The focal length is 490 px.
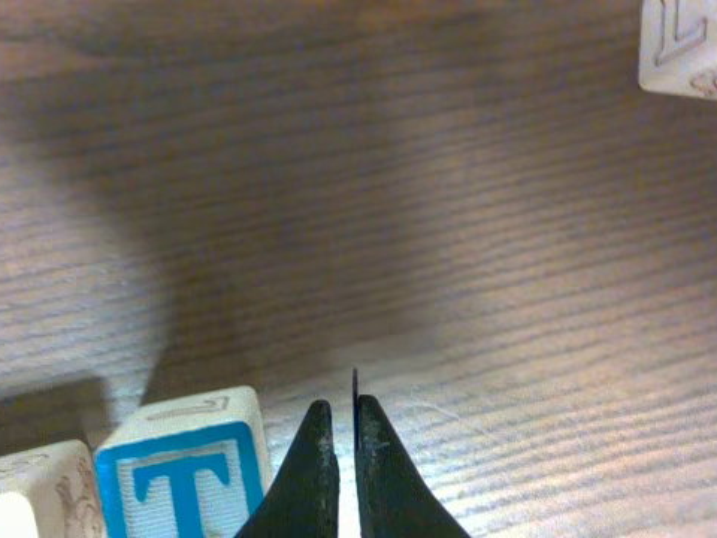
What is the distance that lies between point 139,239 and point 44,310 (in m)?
0.028

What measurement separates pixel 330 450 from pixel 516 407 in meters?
0.076

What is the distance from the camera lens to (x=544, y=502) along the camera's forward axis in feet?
0.442

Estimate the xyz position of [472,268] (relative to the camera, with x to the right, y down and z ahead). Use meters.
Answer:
(0.031, 0.000, 0.133)

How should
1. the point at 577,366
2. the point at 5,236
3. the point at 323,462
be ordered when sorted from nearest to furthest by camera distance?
1. the point at 323,462
2. the point at 5,236
3. the point at 577,366

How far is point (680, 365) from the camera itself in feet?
0.469

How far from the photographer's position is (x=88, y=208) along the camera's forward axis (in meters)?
0.116

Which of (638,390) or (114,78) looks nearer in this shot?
(114,78)

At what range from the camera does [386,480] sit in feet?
0.216

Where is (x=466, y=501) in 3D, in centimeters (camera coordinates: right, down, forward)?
(2.9, 6.2, 13.1)

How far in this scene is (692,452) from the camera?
0.468ft

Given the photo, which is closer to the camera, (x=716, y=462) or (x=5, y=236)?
(x=5, y=236)

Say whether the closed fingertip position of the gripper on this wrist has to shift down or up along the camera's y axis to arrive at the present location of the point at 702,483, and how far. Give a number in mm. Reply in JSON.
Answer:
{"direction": "down", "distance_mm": 27}

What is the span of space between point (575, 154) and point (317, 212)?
0.075 meters

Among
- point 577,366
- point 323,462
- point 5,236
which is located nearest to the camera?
point 323,462

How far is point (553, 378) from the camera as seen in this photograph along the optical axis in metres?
0.136

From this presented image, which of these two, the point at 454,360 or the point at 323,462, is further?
the point at 454,360

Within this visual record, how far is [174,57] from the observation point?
121 millimetres

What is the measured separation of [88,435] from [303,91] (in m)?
0.102

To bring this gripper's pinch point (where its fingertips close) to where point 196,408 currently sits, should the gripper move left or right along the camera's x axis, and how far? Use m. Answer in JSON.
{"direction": "left", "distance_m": 0.031}

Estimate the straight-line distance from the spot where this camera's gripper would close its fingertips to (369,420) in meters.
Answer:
0.016

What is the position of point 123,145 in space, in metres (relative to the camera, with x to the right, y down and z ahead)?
(-0.059, -0.031, 0.118)

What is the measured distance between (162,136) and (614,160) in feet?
0.409

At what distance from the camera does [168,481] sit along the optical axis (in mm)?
88

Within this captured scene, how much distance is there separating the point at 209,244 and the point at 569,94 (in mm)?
108

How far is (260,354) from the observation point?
4.83 inches

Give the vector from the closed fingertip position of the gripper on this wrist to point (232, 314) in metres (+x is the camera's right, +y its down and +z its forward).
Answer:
(-0.027, -0.023, 0.027)
